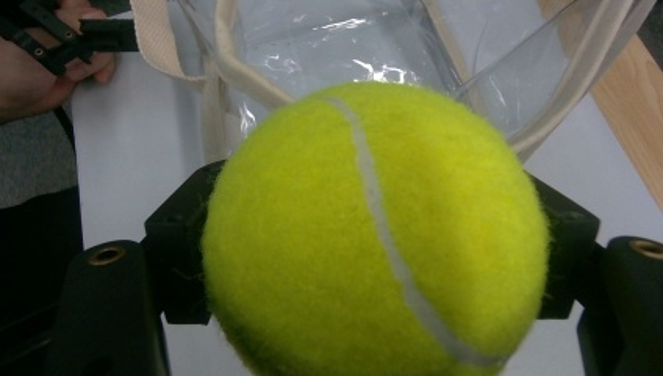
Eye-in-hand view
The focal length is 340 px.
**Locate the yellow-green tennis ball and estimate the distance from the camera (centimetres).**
(376,235), 5.2 cm

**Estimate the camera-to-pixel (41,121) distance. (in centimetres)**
I'd estimate 116.1 cm.

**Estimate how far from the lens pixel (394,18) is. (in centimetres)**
The depth is 35.8 cm.

